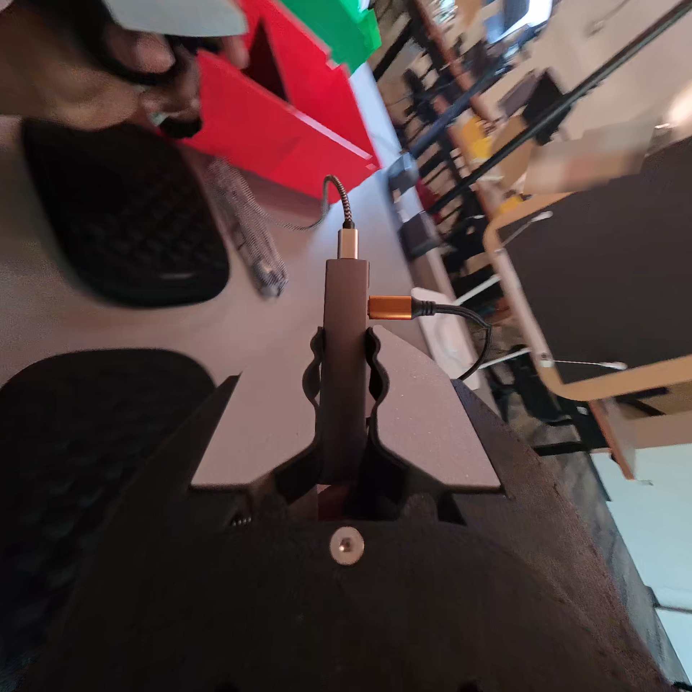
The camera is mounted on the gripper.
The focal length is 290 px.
The direct distance between the hub located at (x=345, y=299) and the point at (x=362, y=232) works out to 444mm.
In camera coordinates, the hub located at (x=345, y=299) has a depth of 134mm.
From the lens, the point at (x=21, y=439) is about 159mm away.
